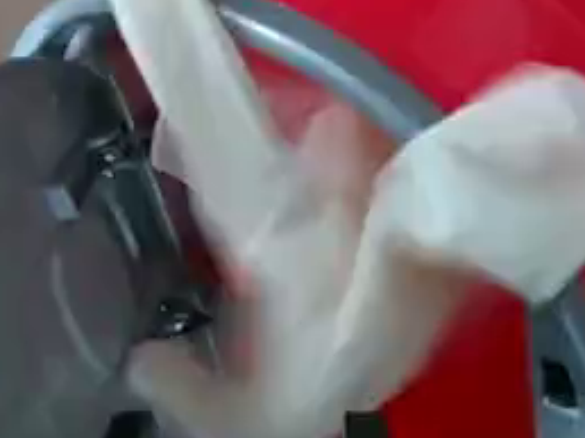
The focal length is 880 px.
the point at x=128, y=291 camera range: 22.1 centimetres
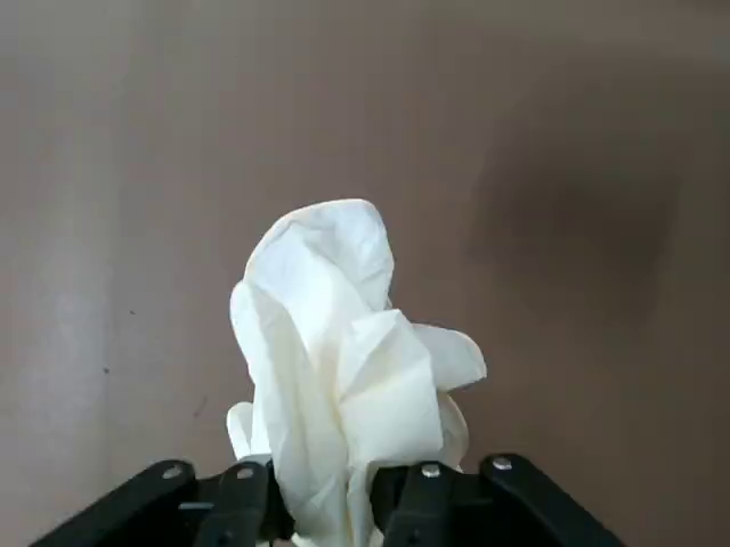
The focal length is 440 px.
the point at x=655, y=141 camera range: 34.7 centimetres
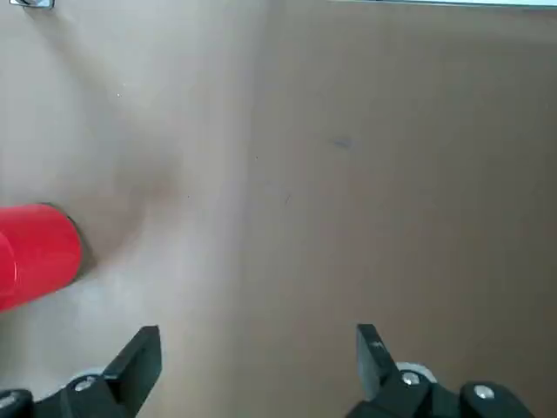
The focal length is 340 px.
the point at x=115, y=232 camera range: 67.7 centimetres
